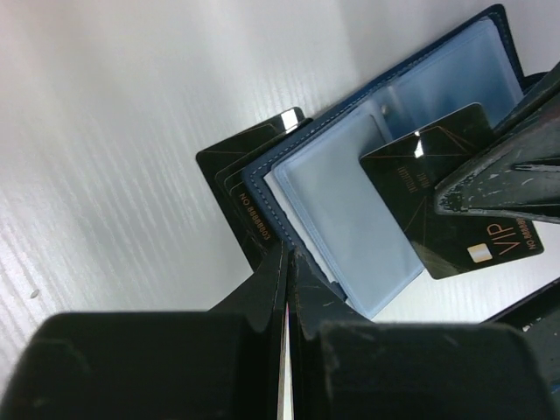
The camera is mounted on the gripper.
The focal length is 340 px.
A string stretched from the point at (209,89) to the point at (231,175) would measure 1.5 inches.
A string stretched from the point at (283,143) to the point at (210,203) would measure 1.7 inches.
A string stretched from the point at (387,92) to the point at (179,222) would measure 4.5 inches.
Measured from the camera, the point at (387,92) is 6.5 inches away.
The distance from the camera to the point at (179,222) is 5.9 inches.
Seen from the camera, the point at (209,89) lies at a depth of 5.7 inches.
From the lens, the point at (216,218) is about 6.1 inches away.
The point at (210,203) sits 6.0 inches from the camera.
